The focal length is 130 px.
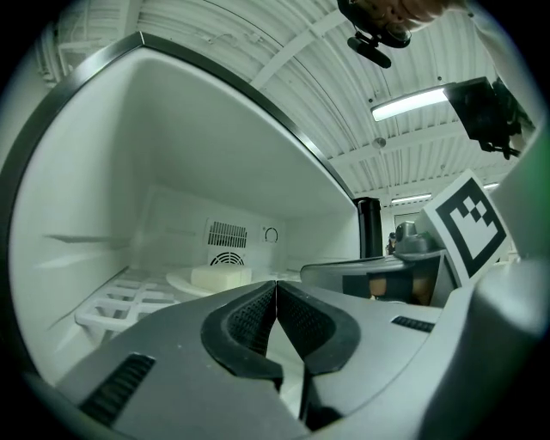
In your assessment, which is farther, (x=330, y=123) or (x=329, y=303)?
(x=330, y=123)

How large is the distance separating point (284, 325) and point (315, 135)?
11.017ft

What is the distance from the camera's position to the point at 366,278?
0.09m

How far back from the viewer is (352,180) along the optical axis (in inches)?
162.51

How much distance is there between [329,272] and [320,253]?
8.11 inches

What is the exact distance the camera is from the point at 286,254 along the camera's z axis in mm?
380

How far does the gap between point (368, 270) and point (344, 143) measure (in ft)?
11.78

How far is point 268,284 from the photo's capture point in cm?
9.6

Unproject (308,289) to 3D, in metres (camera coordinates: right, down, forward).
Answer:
(0.023, 0.052, 0.087)

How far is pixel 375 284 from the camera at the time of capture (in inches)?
3.54

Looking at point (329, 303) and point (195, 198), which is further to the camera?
point (195, 198)

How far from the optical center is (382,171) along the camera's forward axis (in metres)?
3.29

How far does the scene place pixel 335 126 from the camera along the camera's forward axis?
2.29m

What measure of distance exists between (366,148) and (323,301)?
3719 mm

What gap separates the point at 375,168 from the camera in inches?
128.88

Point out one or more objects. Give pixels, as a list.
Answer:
- plate (181,281)
- open fridge (94,189)
- white wire shelf (107,308)
- pale block (221,276)

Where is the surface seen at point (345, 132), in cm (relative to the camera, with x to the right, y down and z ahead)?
(154.0, -193.1, 238.1)

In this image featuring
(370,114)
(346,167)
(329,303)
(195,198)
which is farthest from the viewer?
(346,167)
